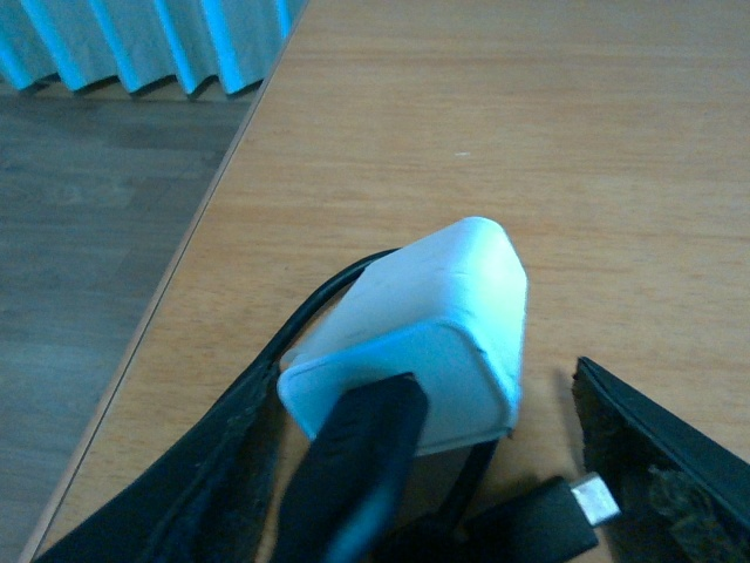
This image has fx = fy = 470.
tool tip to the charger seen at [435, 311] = 2.9 centimeters
